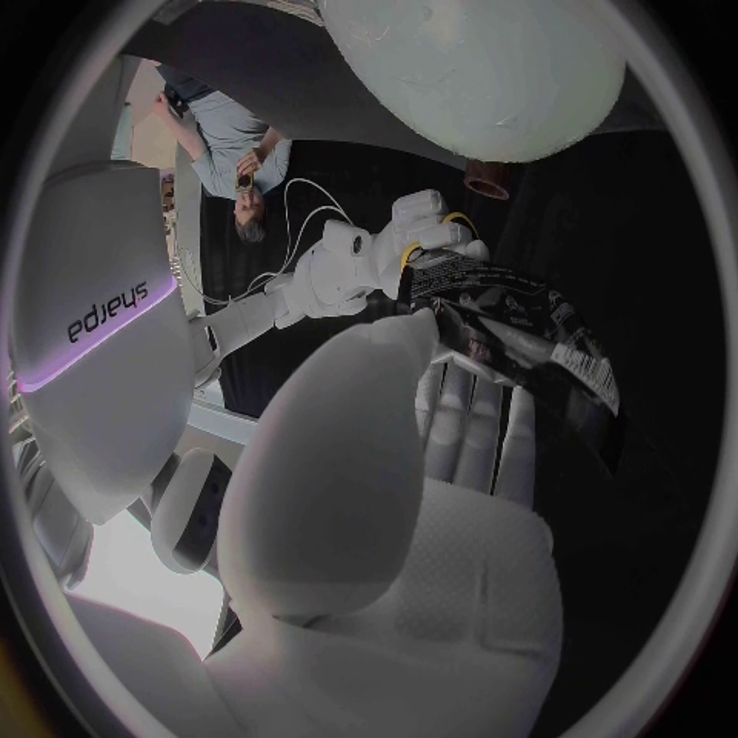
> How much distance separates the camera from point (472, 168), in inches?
About 10.3 in.
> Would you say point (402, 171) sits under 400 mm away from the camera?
No
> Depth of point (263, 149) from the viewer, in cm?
It's about 62.1 cm away.
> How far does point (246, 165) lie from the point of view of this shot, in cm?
Close to 60.0 cm.
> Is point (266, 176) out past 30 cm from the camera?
Yes
